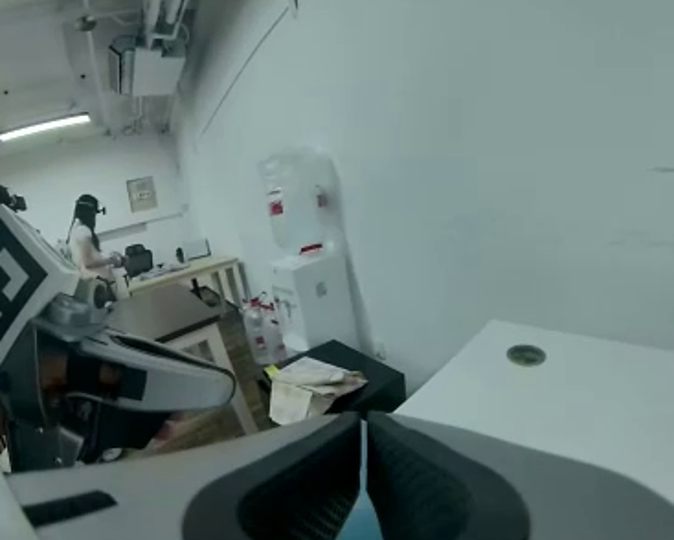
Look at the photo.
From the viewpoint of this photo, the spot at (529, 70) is 50 cm away.
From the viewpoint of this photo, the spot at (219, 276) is 344 cm away.
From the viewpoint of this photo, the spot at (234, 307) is 352 cm away.
